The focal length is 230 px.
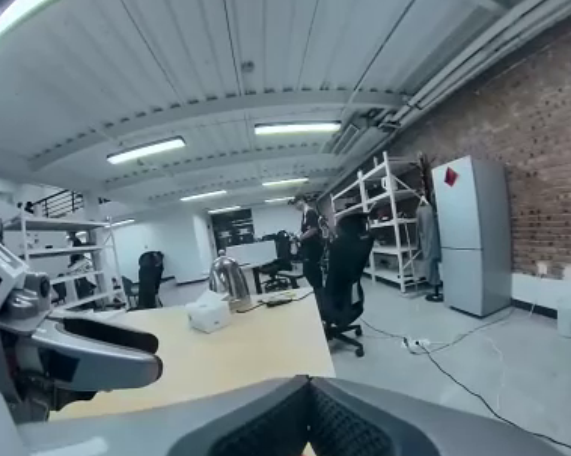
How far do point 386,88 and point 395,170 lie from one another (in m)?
1.201

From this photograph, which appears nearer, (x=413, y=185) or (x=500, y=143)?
(x=500, y=143)

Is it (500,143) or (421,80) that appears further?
(421,80)

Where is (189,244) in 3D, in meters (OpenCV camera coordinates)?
(-2.114, 0.324, 4.889)

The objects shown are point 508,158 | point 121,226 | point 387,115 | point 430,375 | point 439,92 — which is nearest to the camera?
point 430,375

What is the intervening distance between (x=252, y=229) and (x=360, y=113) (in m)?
3.162

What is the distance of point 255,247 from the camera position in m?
2.784

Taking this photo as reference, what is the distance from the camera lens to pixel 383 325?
1939 millimetres

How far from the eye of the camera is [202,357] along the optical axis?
470 millimetres

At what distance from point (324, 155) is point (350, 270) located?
360.7 cm

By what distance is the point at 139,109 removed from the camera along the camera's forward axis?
2.507m

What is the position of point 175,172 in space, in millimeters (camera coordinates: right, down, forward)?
(-2172, -1133, 4406)

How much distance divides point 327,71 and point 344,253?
2.229 meters

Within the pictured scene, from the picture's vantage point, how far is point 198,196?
4.964m

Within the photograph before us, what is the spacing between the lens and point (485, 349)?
1109 millimetres

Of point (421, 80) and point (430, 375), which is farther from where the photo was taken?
point (421, 80)

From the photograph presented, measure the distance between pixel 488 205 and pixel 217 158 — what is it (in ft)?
14.366

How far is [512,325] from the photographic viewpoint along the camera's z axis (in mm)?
1249

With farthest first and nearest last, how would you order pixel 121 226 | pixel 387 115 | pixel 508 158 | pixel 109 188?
pixel 121 226
pixel 109 188
pixel 387 115
pixel 508 158

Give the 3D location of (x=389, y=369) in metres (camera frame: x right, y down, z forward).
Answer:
(0.696, 0.950, 1.259)

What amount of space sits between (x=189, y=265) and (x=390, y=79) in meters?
4.932

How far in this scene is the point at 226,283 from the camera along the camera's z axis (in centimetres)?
81.2

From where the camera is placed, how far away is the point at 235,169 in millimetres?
4903
